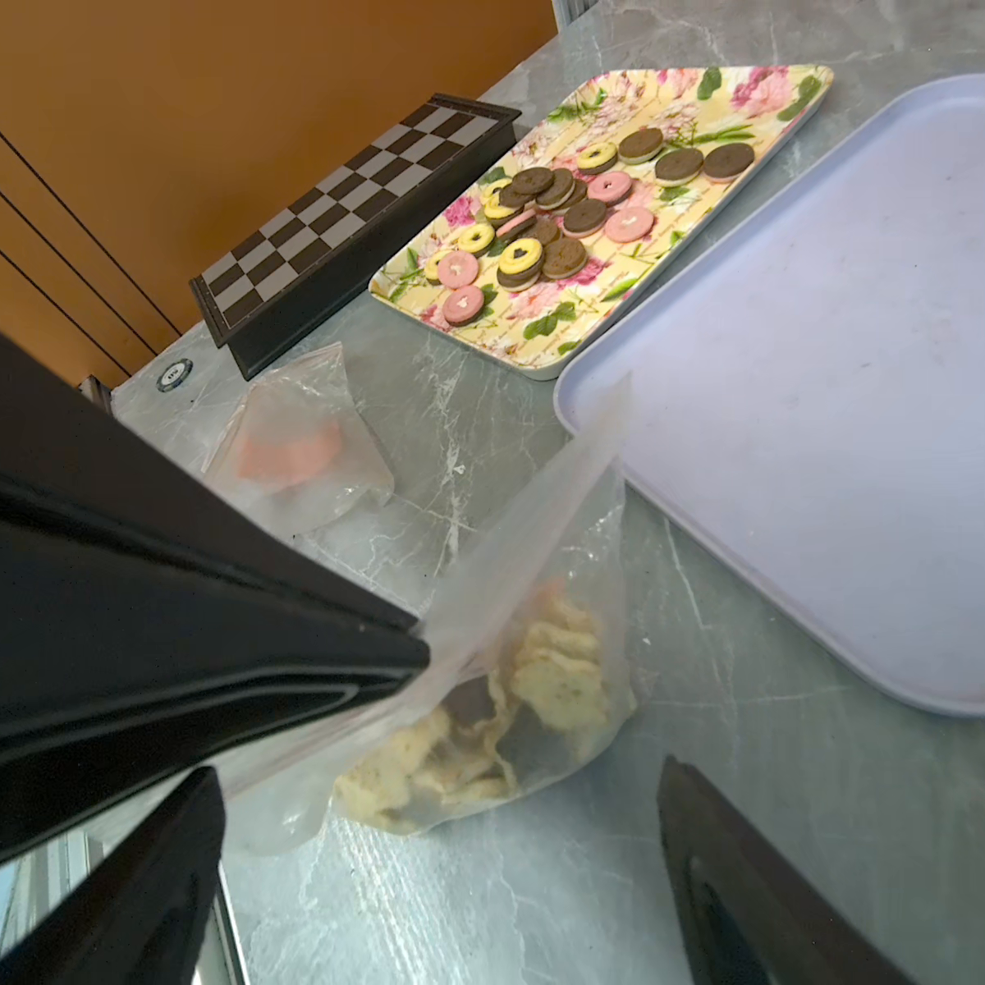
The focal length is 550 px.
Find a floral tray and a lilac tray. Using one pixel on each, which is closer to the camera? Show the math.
Floral tray: at (713, 107), depth: about 41.8 cm
Lilac tray: at (943, 371), depth: about 23.7 cm
Depths: 23.7 < 41.8
Closer: lilac tray
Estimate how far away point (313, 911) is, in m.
0.219
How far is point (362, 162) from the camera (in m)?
0.547
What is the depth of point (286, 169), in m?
0.624
